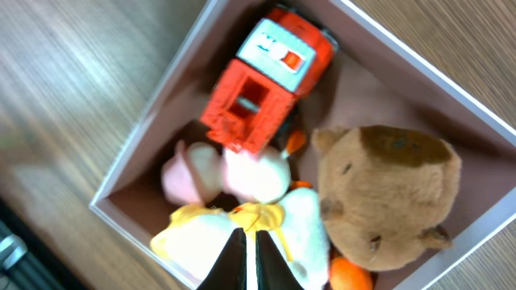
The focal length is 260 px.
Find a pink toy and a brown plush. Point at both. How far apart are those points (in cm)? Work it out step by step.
Pink toy: at (190, 171), depth: about 19.0 cm
Brown plush: at (389, 167), depth: about 12.4 cm
Offset across the image: about 11.1 cm
Depth offset = 19.0 - 12.4 = 6.6 cm
Distance = sqrt(offset across the image^2 + depth offset^2) = sqrt(11.1^2 + 6.6^2) = 12.9 cm
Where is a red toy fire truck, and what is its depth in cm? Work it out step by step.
Location: (271, 76)
Opposite edges: (222, 144), (308, 22)
Span in the image = sqrt((308 - 222)^2 + (144 - 22)^2) = 149 px
Real span: about 9.9 cm
Depth = focal length * real span / span in the image = 260 * 9.9 / 149 = 17.3 cm
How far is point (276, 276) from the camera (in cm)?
6.1
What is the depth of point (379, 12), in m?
0.202
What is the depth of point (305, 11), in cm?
17.8
